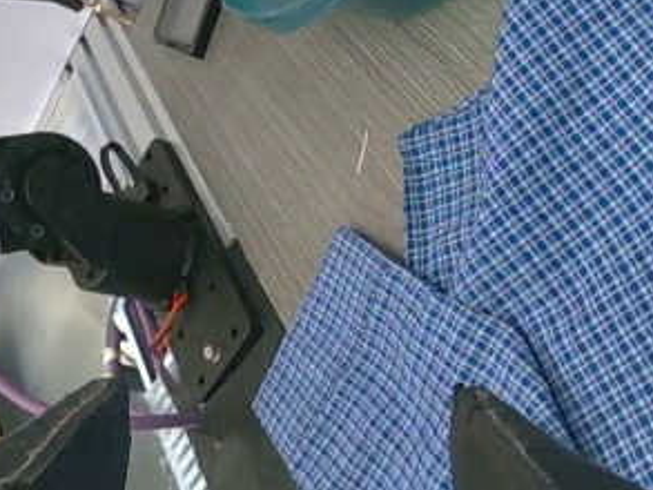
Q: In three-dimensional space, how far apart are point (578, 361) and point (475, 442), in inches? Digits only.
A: 9.0
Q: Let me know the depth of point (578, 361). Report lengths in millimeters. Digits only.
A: 337
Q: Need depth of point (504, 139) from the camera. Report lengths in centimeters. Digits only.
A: 36.0
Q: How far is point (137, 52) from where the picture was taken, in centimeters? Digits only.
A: 70.2
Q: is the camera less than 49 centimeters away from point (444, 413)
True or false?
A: True.
